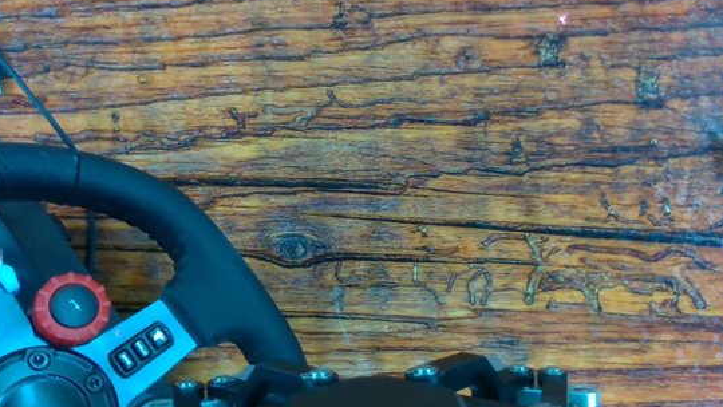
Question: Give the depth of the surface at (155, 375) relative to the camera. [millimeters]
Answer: 324 millimeters

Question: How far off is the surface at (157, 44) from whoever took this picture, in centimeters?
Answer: 44.4 centimeters

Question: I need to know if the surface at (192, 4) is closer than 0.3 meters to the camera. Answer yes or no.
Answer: no

